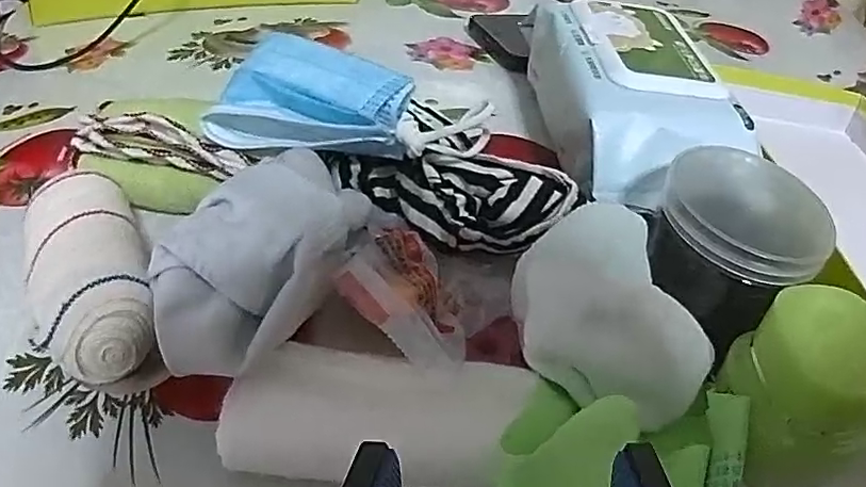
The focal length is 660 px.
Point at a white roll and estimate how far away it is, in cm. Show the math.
Position in the image: (299, 415)
Edge pixels: (223, 402), (502, 433)
Apparent size = sqrt((502 - 223)^2 + (433 - 402)^2) = 281 px
Real size ≈ 8.5 cm
Depth = focal length * real size / apparent size = 660 * 8.5 / 281 = 20.0 cm
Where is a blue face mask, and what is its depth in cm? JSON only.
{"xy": [299, 92], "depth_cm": 23.2}
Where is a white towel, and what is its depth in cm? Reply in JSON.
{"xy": [86, 256], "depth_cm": 18.1}
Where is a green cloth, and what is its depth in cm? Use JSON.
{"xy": [151, 189], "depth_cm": 24.6}
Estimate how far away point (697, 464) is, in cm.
19.9
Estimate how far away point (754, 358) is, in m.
0.193
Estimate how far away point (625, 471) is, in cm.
11.0
